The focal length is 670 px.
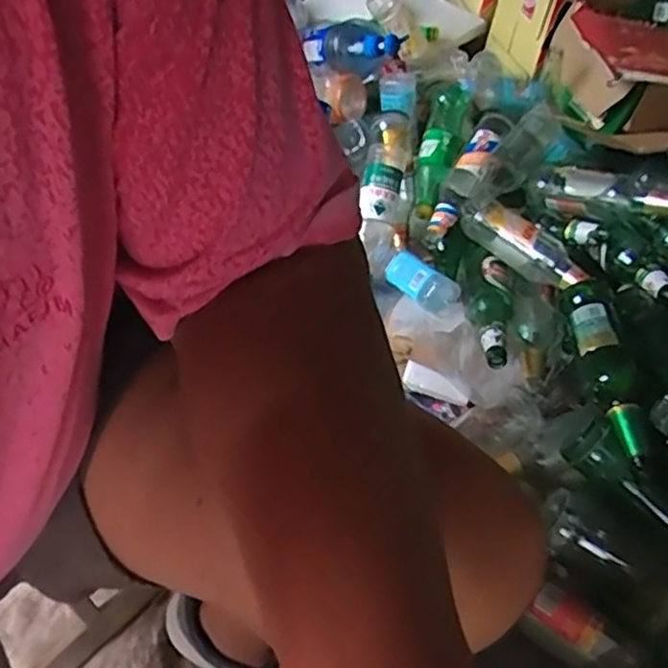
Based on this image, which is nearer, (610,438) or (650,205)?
(610,438)

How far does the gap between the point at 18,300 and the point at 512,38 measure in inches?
52.02

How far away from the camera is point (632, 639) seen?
727 millimetres

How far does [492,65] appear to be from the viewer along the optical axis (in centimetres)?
126.3

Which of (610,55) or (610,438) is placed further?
(610,55)

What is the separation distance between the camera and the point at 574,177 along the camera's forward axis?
1.03 metres

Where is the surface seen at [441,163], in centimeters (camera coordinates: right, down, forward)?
(17.8, -28.1, 110.4)

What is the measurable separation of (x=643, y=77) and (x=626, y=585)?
731 mm

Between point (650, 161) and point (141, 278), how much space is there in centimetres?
87.9

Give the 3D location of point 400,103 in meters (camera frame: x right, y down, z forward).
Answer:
(0.114, -0.396, 1.148)

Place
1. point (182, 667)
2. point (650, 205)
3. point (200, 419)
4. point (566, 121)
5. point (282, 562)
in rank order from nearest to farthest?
point (282, 562), point (200, 419), point (182, 667), point (650, 205), point (566, 121)

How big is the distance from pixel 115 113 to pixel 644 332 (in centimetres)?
80.6

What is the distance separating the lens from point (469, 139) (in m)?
1.09

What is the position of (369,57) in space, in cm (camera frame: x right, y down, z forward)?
(5.9, -47.0, 113.5)

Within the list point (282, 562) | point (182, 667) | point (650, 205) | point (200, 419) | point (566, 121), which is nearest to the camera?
point (282, 562)

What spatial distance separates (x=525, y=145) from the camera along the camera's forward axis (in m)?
1.07

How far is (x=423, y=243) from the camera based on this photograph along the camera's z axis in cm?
105.7

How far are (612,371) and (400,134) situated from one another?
551 mm

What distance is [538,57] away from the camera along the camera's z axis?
1.22 m

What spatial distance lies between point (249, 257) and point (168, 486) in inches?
5.32

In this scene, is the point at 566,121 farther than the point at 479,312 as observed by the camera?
Yes

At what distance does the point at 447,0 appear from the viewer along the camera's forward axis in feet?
4.97

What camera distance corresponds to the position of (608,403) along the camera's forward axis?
77.6cm
